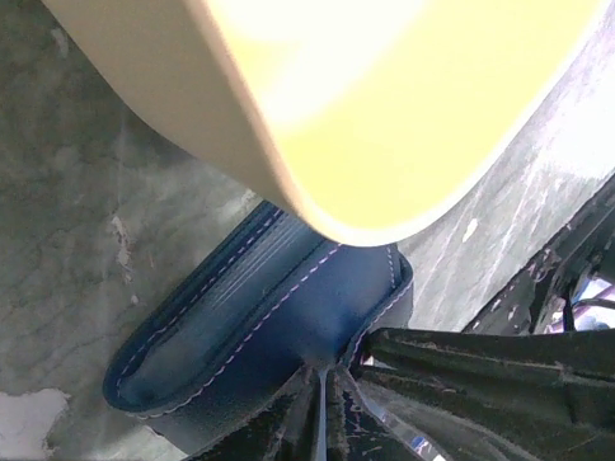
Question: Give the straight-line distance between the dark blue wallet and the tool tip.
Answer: roughly 0.032 metres

